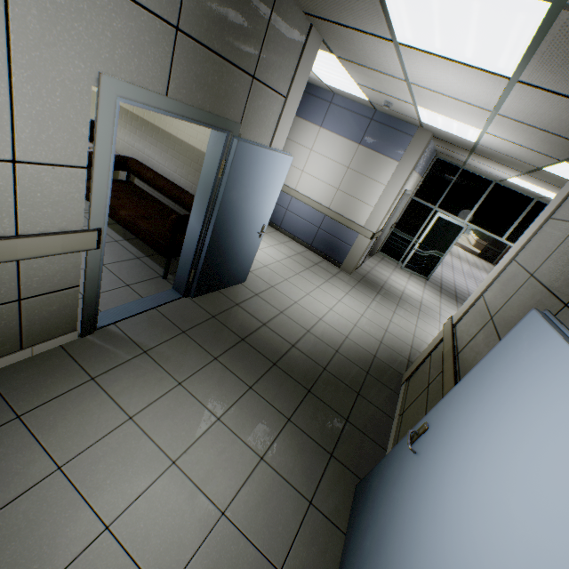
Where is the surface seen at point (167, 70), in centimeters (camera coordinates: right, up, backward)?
(-84, 153, -204)

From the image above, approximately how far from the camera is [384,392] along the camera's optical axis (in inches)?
147

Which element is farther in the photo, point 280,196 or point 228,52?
point 280,196

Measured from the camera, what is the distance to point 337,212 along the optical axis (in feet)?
22.0

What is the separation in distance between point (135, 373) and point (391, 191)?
5705 millimetres

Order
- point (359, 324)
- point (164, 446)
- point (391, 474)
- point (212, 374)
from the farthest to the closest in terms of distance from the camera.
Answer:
1. point (359, 324)
2. point (212, 374)
3. point (164, 446)
4. point (391, 474)

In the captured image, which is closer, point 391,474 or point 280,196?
point 391,474

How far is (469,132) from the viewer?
13.8ft

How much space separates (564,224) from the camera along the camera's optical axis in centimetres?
244

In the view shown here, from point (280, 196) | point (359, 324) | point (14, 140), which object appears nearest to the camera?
point (14, 140)

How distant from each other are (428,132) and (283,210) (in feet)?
11.6

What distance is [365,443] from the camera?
9.69 feet

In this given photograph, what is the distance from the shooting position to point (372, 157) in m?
6.05

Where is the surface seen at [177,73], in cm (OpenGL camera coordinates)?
(-79, 156, -210)

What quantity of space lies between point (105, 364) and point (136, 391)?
40 centimetres

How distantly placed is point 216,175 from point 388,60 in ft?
7.03

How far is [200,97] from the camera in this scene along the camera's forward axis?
237cm

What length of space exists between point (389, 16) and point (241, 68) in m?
1.24

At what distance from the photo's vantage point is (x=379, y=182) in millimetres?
6109

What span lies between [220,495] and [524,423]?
196 cm

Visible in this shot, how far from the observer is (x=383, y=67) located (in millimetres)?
3189

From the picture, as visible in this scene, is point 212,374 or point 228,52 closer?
point 228,52

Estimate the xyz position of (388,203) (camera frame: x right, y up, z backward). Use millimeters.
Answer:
(2223, 1746, -6105)
